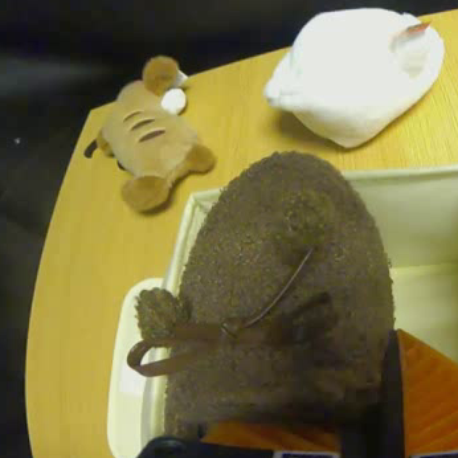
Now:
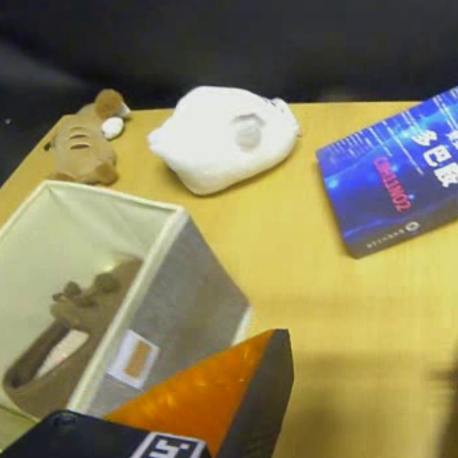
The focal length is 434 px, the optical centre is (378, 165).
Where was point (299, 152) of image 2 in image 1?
[445, 72]
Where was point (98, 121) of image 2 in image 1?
[155, 99]
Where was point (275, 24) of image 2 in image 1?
out of view
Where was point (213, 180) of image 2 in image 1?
[375, 124]
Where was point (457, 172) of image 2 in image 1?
out of view
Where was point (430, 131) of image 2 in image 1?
out of view
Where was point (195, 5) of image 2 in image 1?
out of view
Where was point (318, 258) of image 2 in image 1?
out of view
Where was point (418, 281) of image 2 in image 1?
out of view
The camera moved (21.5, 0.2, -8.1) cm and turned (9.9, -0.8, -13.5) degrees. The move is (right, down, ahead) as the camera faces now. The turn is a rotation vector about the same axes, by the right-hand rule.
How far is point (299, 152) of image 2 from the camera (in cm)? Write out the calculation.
Match in image 1: (445, 72)
Lens distortion: too large to triangulate
Depth by eye ~ 61.3 cm
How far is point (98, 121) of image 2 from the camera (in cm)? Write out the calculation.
Match in image 1: (155, 99)
Lens distortion: too large to triangulate
Depth by eye ~ 64.6 cm
